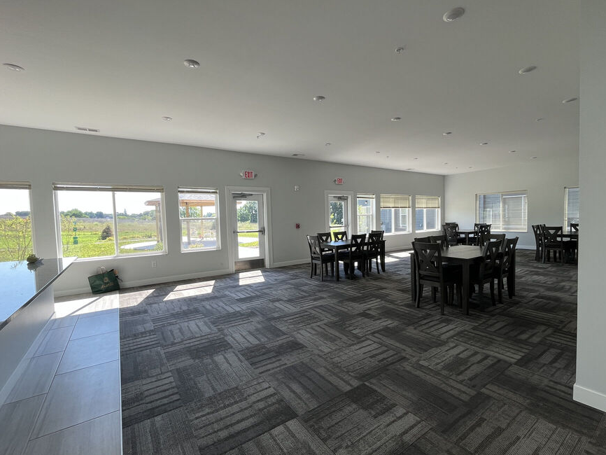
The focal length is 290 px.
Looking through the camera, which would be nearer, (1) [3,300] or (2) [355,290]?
(1) [3,300]

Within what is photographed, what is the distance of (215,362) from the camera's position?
105 inches

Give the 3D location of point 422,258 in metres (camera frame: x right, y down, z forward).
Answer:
(1.61, 0.42, 3.75)

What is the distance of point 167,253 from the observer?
610 cm

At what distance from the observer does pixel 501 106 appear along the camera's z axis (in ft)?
13.1

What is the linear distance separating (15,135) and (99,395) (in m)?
4.78

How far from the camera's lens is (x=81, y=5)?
7.04 ft

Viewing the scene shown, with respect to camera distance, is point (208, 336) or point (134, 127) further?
point (134, 127)

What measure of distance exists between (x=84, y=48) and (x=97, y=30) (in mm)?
374

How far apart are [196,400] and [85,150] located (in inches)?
202

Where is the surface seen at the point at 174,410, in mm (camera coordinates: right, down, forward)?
(-882, 1275, 2035)

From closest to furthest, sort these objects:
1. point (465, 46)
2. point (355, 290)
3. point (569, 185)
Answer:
point (465, 46) < point (355, 290) < point (569, 185)

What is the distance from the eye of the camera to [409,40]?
8.15ft

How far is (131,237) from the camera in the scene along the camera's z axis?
5.84m

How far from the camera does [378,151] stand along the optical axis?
690cm

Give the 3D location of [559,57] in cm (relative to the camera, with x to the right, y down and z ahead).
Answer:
(254, -167, 271)

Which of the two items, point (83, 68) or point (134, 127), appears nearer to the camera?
point (83, 68)

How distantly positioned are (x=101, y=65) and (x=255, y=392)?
10.8ft

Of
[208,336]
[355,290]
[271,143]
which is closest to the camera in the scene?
[208,336]

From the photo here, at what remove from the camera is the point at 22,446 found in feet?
5.91

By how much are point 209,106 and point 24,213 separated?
365 centimetres

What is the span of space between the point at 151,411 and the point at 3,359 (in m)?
1.31

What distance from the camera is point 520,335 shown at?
2819 mm
